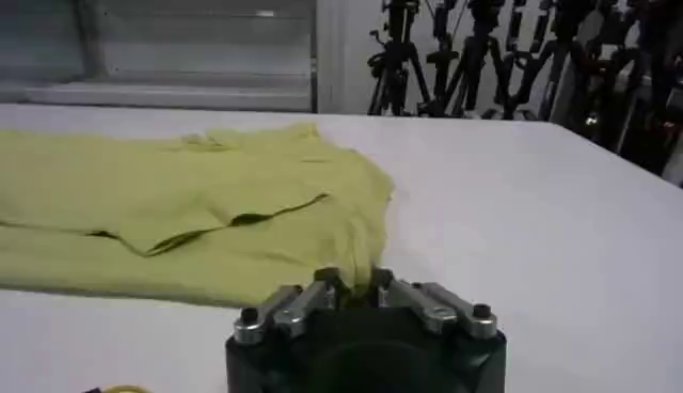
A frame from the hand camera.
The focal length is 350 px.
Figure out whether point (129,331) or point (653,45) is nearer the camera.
point (129,331)

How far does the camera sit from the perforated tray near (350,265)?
I can't tell, because I don't see any perforated tray.

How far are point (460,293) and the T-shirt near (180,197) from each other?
0.252 m

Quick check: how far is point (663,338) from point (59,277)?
0.371 m

